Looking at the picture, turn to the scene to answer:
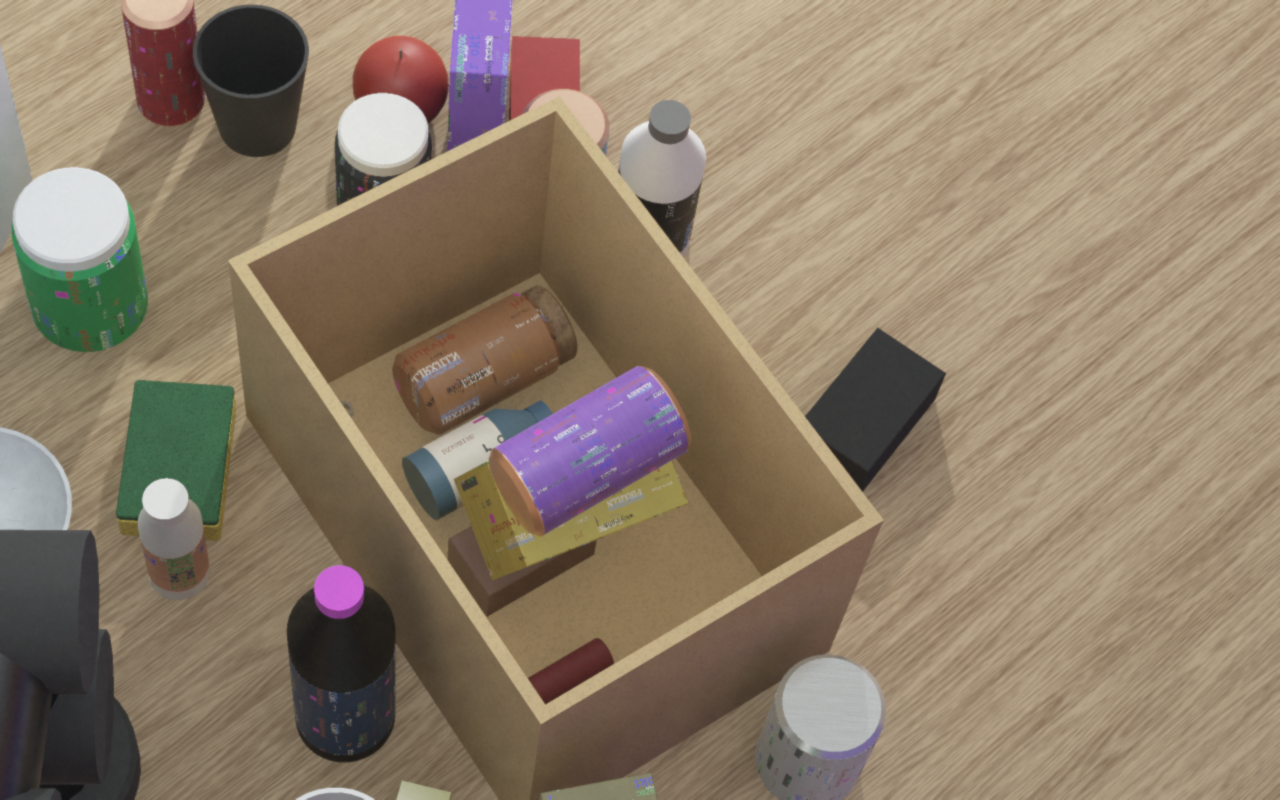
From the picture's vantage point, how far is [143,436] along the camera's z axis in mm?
1739

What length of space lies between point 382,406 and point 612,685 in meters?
0.40

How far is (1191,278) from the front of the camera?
192.1 centimetres

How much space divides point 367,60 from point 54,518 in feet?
1.41

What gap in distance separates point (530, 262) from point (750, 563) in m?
0.29

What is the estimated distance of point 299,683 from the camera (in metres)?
1.57

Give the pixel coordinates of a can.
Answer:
[820, 729]

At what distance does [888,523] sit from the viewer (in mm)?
1795

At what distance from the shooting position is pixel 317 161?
1900mm

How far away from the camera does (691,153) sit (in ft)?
5.83

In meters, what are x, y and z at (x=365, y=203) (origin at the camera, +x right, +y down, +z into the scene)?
(-0.184, -0.132, 1.627)

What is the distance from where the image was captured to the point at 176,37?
1.80 meters

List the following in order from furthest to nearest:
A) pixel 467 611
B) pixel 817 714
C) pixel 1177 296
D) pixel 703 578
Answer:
pixel 1177 296, pixel 703 578, pixel 817 714, pixel 467 611

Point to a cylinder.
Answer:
(571,670)

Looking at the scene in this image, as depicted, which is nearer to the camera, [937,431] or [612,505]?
[612,505]

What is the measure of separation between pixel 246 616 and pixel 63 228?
0.987 ft

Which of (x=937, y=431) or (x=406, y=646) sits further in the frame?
(x=937, y=431)

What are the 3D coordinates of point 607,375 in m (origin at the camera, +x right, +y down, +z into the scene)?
(-0.024, -0.018, 1.830)

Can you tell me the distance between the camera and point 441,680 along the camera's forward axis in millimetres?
1645
